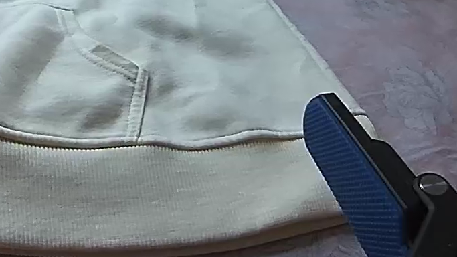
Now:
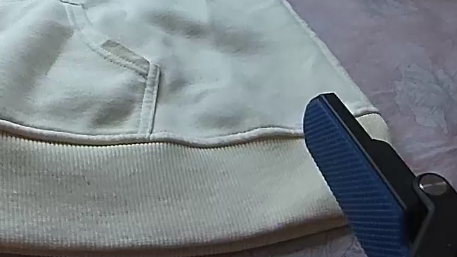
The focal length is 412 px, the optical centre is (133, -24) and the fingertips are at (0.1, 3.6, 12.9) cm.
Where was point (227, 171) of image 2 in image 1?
[216, 173]
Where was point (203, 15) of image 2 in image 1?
[192, 20]
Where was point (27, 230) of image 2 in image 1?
[18, 231]
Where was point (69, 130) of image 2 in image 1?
[58, 134]
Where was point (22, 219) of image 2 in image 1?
[13, 220]
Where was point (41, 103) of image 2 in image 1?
[32, 107]
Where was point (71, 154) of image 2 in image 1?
[61, 157]
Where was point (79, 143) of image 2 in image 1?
[69, 146]
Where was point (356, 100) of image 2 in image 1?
[344, 102]
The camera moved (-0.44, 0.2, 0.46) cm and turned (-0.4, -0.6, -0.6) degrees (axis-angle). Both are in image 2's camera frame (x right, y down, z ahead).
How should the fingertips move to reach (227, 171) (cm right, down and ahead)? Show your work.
Match in image 1: (216, 173)
Lens distortion: too large to triangulate
Depth by eye: about 18.7 cm
Right of the camera: about 4.7 cm
Down from the camera: about 9.8 cm
Offset = (right, down, depth) - fingertips = (4.7, 9.8, 18.7) - (0.1, 3.6, 12.9) = (4.6, 6.2, 5.8) cm
Is that point where the fingertips would close? no
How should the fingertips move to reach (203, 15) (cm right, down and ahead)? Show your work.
Match in image 1: (192, 20)
Lens distortion: small
Corrected for the turn = (192, 20) rotated by (0.4, 0.6, 0.6) degrees = (196, 18)
Parallax in x = 196 - 203 = -7 px, too small to triangulate
Depth by eye: about 33.9 cm
Right of the camera = (x - centre x) * depth / focal length = (203 - 133) * 33.9 / 412 = 5.8 cm
Down from the camera = (y - centre y) * depth / focal length = (15 - (-24)) * 33.9 / 412 = 3.2 cm
Offset = (right, down, depth) - fingertips = (5.8, 3.2, 33.9) - (0.1, 3.6, 12.9) = (5.7, -0.4, 21.0) cm
Is that point where the fingertips would close? no
